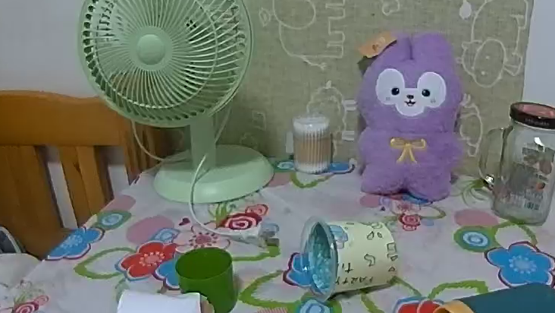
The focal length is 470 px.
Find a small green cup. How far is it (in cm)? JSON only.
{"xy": [205, 269], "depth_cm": 41.9}
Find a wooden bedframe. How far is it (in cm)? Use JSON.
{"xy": [3, 131], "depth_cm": 77.2}
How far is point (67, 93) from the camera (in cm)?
74.6
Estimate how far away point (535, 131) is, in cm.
50.2
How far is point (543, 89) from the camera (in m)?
0.607
